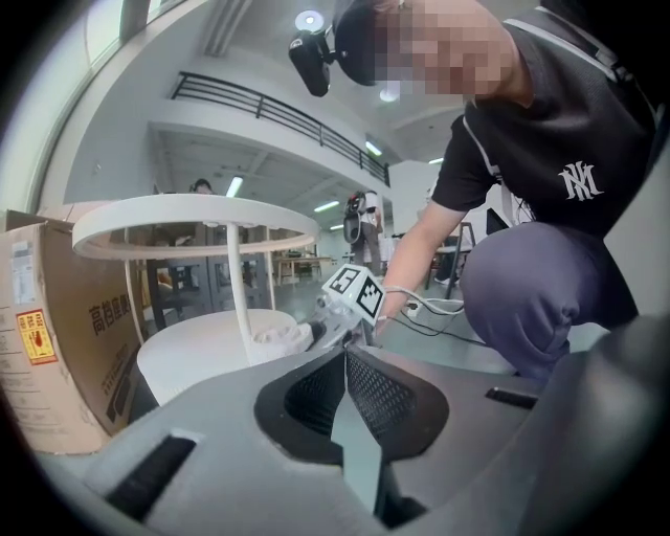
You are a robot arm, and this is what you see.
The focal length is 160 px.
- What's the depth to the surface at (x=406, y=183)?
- Its depth is about 173.2 inches.
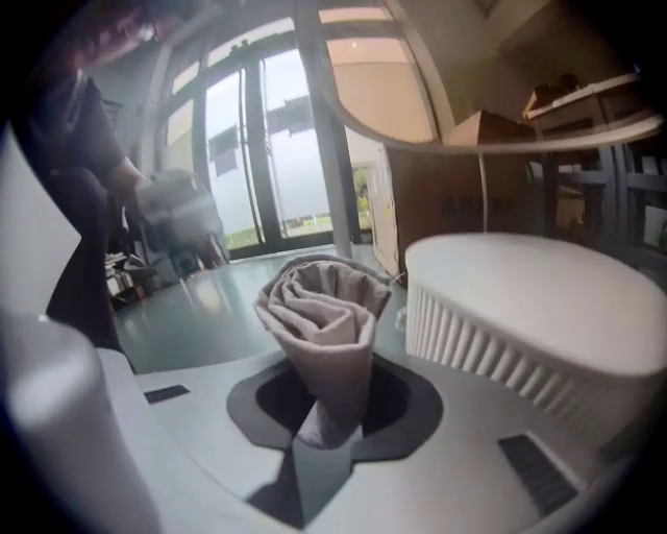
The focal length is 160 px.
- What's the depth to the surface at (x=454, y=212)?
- Its depth is about 18.0 inches.
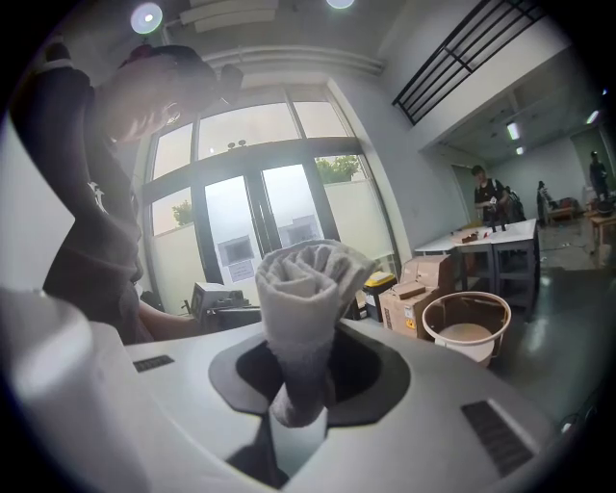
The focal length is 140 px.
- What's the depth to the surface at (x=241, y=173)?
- Its depth is about 69.5 inches.
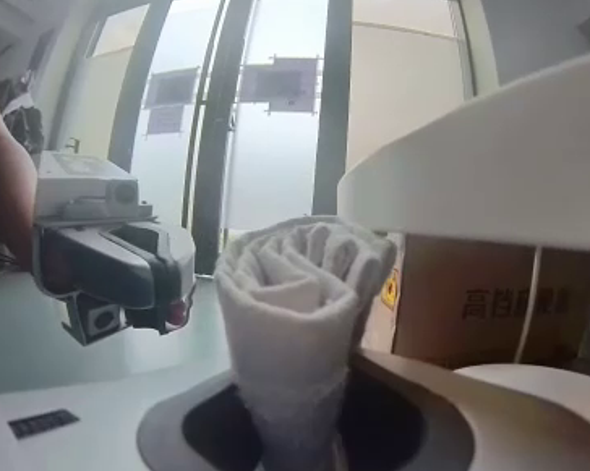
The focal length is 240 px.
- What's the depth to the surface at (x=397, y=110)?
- Its depth is about 57.5 inches.
